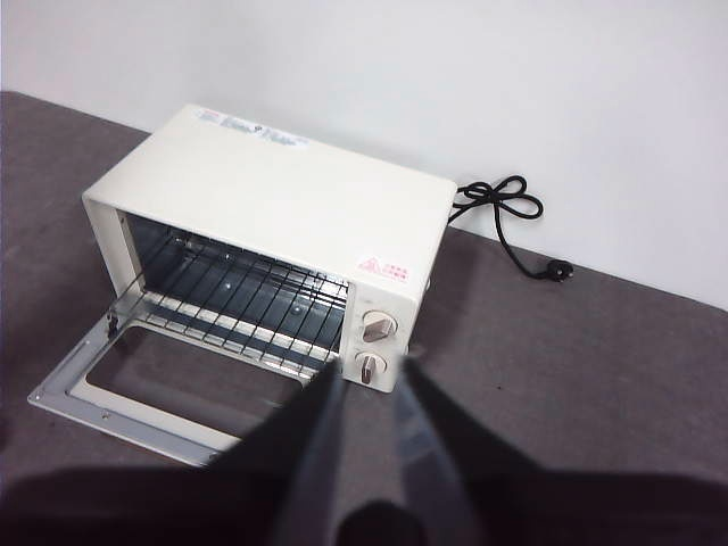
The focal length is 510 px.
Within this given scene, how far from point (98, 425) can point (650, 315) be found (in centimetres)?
77.4

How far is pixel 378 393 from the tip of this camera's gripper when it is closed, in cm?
53.6

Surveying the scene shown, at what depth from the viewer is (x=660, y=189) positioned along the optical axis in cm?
73.7

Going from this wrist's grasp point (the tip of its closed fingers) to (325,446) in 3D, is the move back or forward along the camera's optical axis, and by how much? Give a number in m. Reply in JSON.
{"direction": "back", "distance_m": 0.024}

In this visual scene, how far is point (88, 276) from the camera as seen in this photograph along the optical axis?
2.298 feet

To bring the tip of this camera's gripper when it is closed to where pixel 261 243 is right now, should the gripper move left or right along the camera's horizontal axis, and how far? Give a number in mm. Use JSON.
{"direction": "left", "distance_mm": 112}

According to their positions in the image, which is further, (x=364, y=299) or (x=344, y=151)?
(x=344, y=151)

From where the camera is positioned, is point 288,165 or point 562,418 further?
point 562,418

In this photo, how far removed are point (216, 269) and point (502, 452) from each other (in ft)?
2.206

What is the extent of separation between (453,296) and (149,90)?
0.622m

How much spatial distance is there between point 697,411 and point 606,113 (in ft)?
1.379

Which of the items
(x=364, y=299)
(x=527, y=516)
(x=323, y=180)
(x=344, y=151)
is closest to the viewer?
(x=527, y=516)

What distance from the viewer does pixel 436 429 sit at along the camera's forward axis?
91 mm

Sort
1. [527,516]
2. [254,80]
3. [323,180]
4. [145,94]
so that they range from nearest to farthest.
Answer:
[527,516] → [323,180] → [254,80] → [145,94]

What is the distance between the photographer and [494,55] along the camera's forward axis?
0.678m

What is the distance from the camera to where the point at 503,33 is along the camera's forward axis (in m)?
0.657

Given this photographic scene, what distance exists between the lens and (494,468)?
80 mm

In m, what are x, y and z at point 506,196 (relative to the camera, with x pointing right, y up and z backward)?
(0.208, 0.118, -0.799)

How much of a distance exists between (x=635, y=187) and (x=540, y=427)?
373 millimetres

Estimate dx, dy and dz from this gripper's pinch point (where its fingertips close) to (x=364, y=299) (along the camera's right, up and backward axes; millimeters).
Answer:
(-10, 2, -384)

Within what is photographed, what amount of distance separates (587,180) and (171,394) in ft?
2.097

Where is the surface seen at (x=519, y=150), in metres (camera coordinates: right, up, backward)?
(0.215, 0.179, -0.759)

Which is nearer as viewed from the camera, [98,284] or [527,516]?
[527,516]

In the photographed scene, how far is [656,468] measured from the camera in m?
0.630

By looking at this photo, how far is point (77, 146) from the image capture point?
0.890 m

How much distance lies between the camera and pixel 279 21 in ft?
2.400

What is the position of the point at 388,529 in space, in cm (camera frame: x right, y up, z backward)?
(0.5, -8.3, -16.5)
